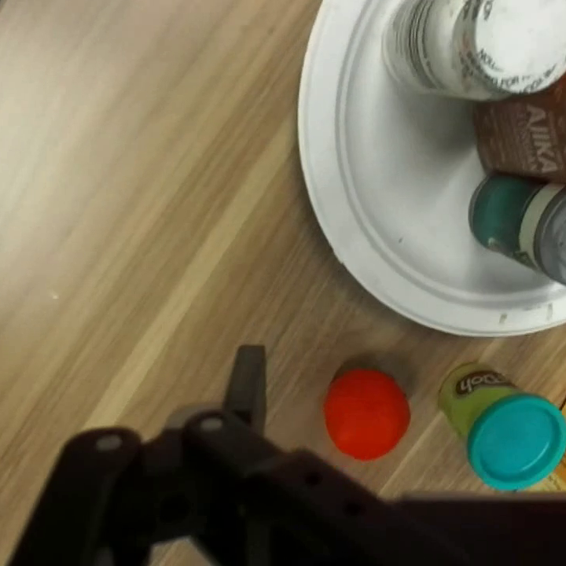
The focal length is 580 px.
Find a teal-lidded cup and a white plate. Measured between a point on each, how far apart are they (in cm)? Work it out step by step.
Teal-lidded cup: pixel (508, 421), depth ≈ 27.4 cm
White plate: pixel (392, 167), depth ≈ 27.7 cm
Difference across the image ≈ 13.3 cm
Depth difference = 27.7 - 27.4 = 0.3 cm
Distance = √(difference across the image² + depth difference²) = √(13.3² + 0.3²) = 13.3 cm
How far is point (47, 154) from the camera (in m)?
0.248
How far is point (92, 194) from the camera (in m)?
0.256
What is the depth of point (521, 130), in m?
0.237
